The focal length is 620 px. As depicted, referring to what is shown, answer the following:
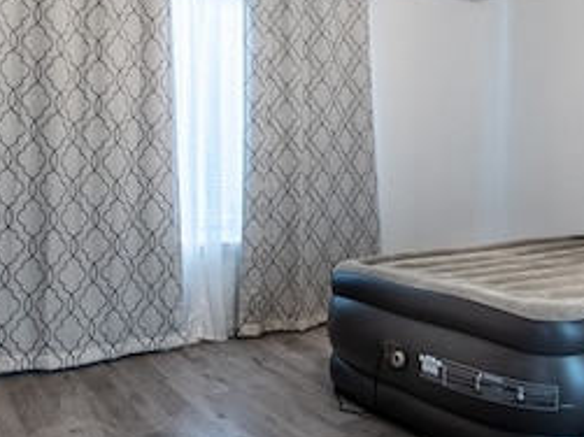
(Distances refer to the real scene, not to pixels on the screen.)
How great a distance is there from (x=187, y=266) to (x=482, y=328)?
2.28m

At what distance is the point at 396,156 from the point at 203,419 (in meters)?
2.50

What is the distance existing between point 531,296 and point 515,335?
21 cm

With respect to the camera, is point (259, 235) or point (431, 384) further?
point (259, 235)

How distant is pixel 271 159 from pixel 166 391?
1553mm

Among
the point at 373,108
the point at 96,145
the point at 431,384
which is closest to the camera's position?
the point at 431,384

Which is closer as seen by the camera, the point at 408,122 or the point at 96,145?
the point at 96,145

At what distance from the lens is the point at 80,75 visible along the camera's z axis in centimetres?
355

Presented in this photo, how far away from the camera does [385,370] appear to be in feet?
8.21

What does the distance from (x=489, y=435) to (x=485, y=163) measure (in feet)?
10.6

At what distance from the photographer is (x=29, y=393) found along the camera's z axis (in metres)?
3.25

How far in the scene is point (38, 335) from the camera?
11.6 feet

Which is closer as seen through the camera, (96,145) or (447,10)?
(96,145)

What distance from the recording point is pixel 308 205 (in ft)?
13.8

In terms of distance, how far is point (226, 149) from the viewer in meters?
4.09

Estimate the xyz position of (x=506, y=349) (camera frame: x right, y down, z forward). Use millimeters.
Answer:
(715, 433, 1993)

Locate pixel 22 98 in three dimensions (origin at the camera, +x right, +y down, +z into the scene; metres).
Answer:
(-1.27, -0.62, 3.43)

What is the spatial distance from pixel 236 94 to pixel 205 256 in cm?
103

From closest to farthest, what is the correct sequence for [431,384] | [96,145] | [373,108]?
[431,384] → [96,145] → [373,108]

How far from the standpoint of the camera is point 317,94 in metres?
4.18

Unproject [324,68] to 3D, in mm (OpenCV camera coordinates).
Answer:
(249, -1023, 4189)

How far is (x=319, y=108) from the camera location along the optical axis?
4.19 metres

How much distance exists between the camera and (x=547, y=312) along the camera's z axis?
190cm
